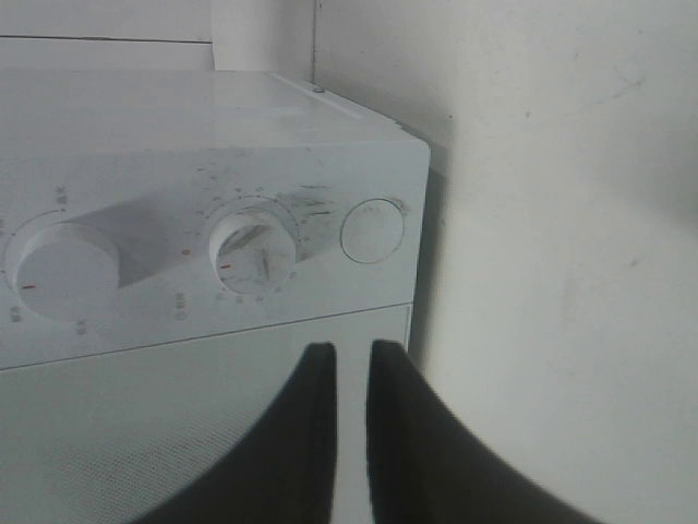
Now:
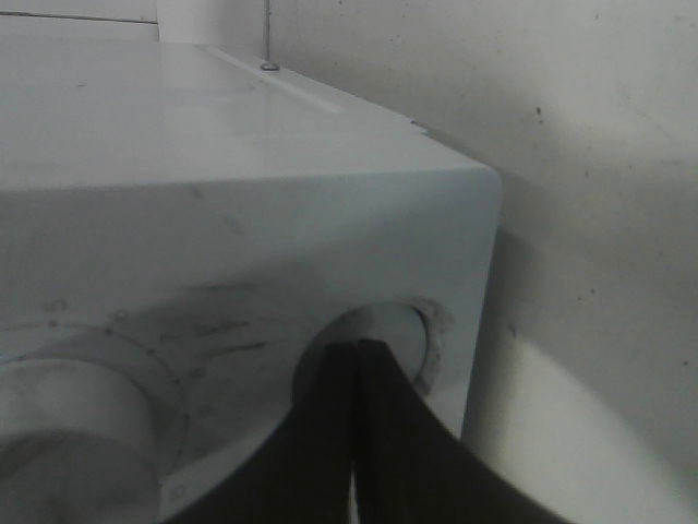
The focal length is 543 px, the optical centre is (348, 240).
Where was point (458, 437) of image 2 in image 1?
[416, 271]
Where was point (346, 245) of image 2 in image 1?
[362, 172]
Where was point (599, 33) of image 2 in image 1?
[467, 84]
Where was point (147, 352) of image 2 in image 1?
[287, 210]
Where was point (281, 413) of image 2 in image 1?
[336, 244]
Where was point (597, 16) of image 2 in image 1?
[467, 77]
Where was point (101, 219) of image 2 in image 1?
[276, 158]
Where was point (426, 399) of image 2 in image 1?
[399, 248]
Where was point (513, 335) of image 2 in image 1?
[443, 225]
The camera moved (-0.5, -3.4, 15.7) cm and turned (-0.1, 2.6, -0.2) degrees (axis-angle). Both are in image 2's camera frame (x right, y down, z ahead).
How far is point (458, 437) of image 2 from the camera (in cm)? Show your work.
In image 1: (416, 271)
Lens distortion: small
Without the rotation = (416, 271) rotated by (0.1, -2.6, 0.2) degrees = (391, 270)
Shift in y = 270 − 437 = -167 px
Pixels from centre = 270 − 240 = 30 px
Depth = (focal length × move down − pixels from centre × move ahead) ÷ shift = (543 × (-3.4) − 30 × 15.7) ÷ (-167) = (-1846.2 − 471) ÷ (-167) = -2317.2 ÷ (-167) = 13.9 cm
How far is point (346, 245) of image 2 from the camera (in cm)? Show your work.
In image 1: (362, 172)
Lens distortion: small
Without the rotation = (362, 172) rotated by (0.1, -2.6, 0.2) degrees = (338, 171)
Shift in y = 171 − 245 = -74 px
Pixels from centre = 171 − 240 = -69 px
Depth = (focal length × move down − pixels from centre × move ahead) ÷ shift = (543 × (-3.4) − (-69) × 15.7) ÷ (-74) = (-1846.2 − (-1083.3)) ÷ (-74) = -762.9 ÷ (-74) = 10.3 cm
